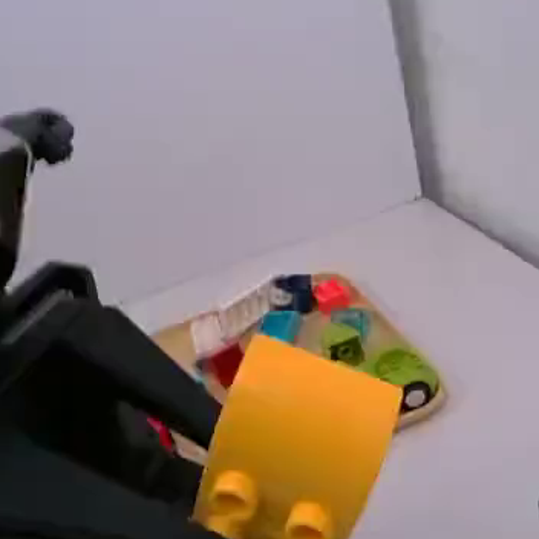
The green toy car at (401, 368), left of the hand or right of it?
From what I can see, right.
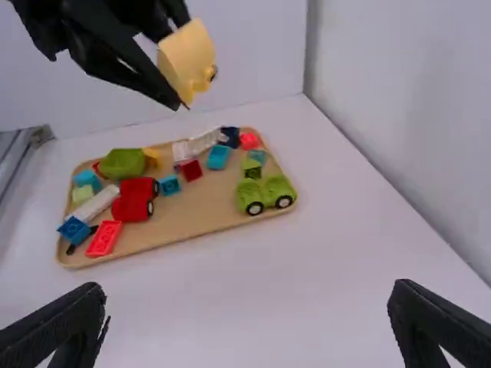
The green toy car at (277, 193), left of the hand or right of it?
From what I can see, right.
